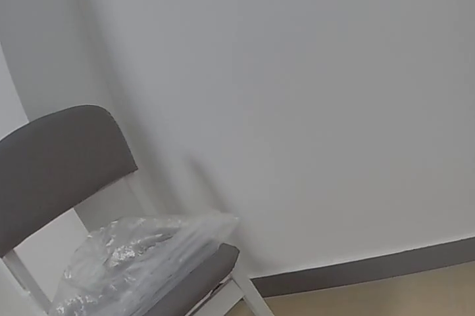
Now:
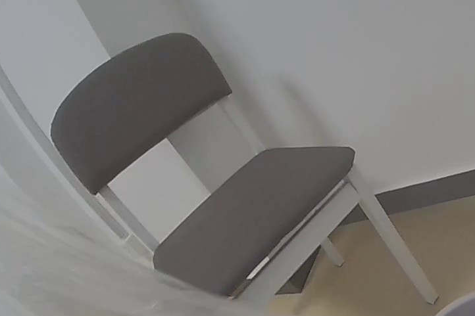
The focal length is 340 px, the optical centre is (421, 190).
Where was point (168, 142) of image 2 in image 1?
[74, 212]
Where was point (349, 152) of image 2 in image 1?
[233, 252]
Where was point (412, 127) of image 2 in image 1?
[308, 216]
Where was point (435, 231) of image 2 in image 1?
out of view
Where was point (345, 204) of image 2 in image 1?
[227, 300]
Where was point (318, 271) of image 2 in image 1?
out of view
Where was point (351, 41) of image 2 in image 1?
[255, 132]
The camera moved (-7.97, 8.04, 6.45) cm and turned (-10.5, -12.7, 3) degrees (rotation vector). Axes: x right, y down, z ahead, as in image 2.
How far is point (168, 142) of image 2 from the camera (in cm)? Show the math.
Same point in image 1: (74, 212)
Lens distortion: too large to triangulate
Depth: about 69.4 cm
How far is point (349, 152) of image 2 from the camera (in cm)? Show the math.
Same point in image 1: (233, 252)
Lens distortion: too large to triangulate
Depth: about 56.6 cm
